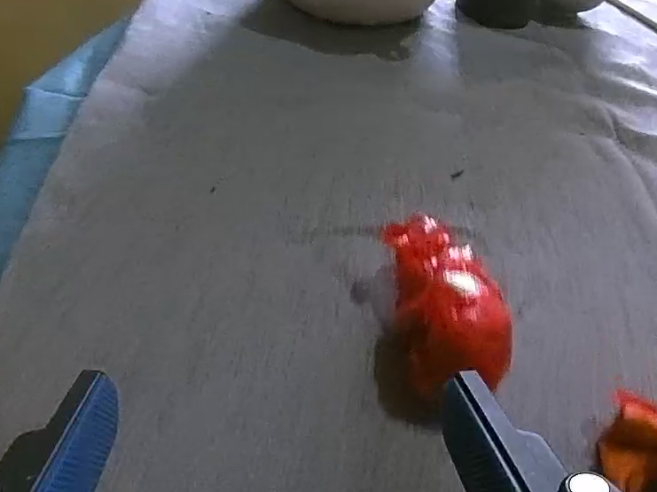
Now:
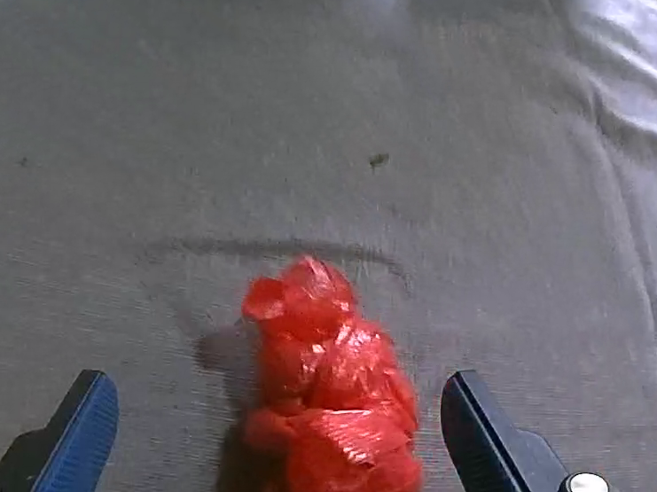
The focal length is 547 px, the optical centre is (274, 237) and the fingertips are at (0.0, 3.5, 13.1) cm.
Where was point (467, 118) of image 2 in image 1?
[514, 142]
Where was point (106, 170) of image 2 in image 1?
[271, 190]
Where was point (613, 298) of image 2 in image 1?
[643, 246]
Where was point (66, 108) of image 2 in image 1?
[234, 155]
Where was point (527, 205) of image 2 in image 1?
[567, 192]
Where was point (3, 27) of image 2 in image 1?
[173, 105]
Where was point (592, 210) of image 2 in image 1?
[618, 192]
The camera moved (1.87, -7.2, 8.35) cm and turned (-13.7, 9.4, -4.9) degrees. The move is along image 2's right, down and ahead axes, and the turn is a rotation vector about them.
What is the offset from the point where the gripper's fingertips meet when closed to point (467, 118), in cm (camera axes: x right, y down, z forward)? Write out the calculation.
In image 1: (514, 142)
Lens distortion: large, but it has little effect on this depth
With the camera's turn undone = (514, 142) rotated by (13.7, -9.4, 4.9) degrees = (438, 27)
Disparity in y = 27 - 118 = -91 px
Pixels from centre = 27 - 237 = -210 px
Depth = (focal length * move down - pixels from centre * move ahead) / disparity = (547 * (-7.2) - (-210) * 8.35) / (-91) = (-3938.4 - (-1753.5)) / (-91) = -2184.9 / (-91) = 24.0 cm
Right of the camera ≈ 9.1 cm
Down from the camera ≈ -5.6 cm
Offset = (right, down, depth) - fingertips = (9.1, -5.6, 24.0) - (0.0, 3.5, 13.1) = (9.1, -9.1, 10.9) cm
Between the fingers? no
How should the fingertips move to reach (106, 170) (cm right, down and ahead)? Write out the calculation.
In image 1: (271, 190)
Lens distortion: small
With the camera's turn undone = (271, 190) rotated by (13.7, -9.4, 4.9) degrees = (188, 47)
Disparity in y = 47 - 170 = -123 px
Pixels from centre = 47 - 237 = -190 px
Depth = (focal length * move down - pixels from centre * move ahead) / disparity = (547 * (-7.2) - (-190) * 8.35) / (-123) = (-3938.4 - (-1586.5)) / (-123) = -2351.9 / (-123) = 19.1 cm
Right of the camera ≈ -6.1 cm
Down from the camera ≈ -2.4 cm
Offset = (right, down, depth) - fingertips = (-6.1, -2.4, 19.1) - (0.0, 3.5, 13.1) = (-6.1, -5.9, 6.0) cm
Between the fingers? no
